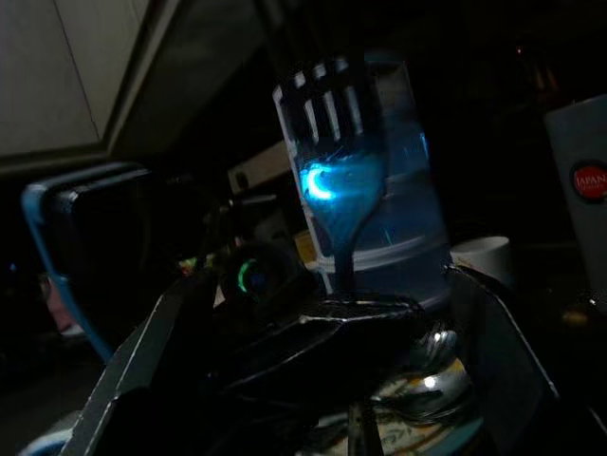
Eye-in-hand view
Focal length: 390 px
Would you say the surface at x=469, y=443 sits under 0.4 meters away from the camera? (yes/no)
yes

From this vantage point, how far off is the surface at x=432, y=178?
0.610 meters

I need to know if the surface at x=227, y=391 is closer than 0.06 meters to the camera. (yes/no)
no

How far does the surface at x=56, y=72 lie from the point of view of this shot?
1.096 meters

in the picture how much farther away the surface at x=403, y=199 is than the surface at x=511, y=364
0.500 meters

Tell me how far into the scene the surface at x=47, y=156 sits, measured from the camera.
1.114 meters

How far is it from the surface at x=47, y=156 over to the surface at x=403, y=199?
1.067 meters

